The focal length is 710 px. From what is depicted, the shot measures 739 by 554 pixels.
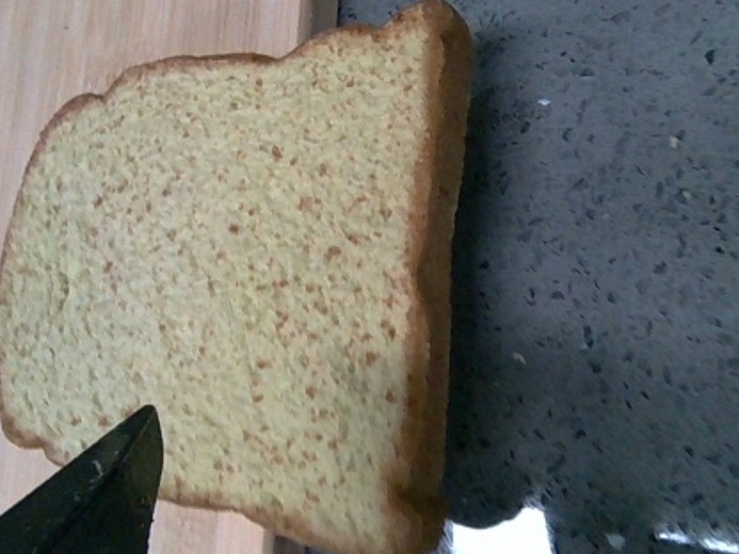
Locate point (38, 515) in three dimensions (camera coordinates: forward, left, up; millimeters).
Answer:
(77, 36, -26)

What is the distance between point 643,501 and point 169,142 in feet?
0.458

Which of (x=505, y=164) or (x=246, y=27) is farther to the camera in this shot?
(x=246, y=27)

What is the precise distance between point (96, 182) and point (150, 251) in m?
0.032

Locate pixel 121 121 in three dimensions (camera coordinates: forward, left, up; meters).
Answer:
(0.196, 0.068, 0.043)

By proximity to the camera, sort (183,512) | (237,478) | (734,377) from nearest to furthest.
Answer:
(734,377) < (237,478) < (183,512)

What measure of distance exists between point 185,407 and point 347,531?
52mm

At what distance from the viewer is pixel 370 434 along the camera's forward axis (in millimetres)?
139

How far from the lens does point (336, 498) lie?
5.54 inches

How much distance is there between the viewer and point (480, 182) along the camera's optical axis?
169 millimetres

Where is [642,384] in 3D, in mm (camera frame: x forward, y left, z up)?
(142, -55, -22)

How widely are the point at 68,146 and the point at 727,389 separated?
183 mm

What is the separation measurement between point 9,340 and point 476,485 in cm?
14.1

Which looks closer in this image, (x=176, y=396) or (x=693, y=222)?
(x=693, y=222)

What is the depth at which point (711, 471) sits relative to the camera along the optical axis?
13.3cm

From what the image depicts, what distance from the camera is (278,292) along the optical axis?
6.20 inches

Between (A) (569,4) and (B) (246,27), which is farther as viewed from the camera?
(B) (246,27)

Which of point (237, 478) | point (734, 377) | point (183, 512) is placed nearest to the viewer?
point (734, 377)

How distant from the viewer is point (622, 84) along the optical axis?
15.4 cm

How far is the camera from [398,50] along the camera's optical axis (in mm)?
150

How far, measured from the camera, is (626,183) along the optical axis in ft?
0.492

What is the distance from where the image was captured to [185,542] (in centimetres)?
18.1

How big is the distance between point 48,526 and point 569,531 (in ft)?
0.348
